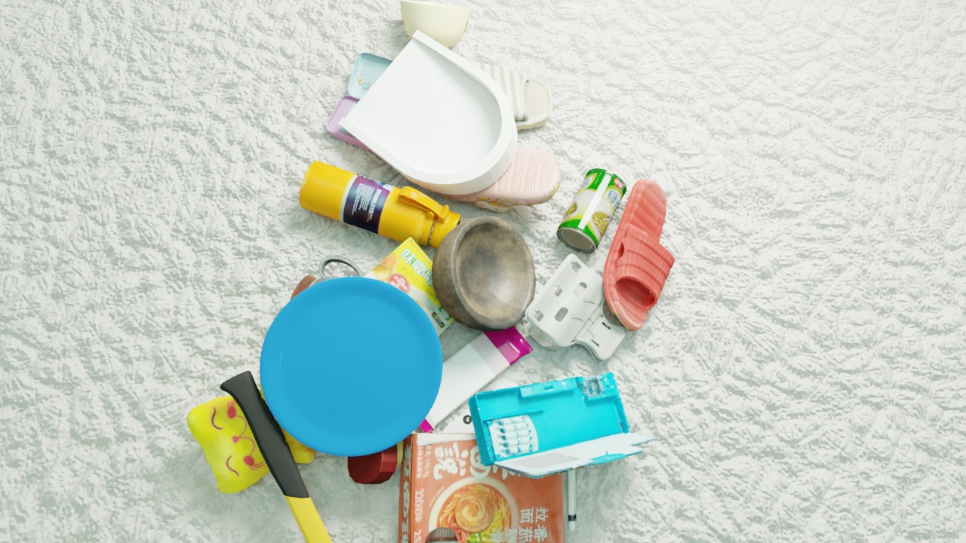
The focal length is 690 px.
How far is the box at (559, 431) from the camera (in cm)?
90.2
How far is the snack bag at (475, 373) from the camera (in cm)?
98.7
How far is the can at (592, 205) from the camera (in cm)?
106.0
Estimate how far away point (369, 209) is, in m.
0.985
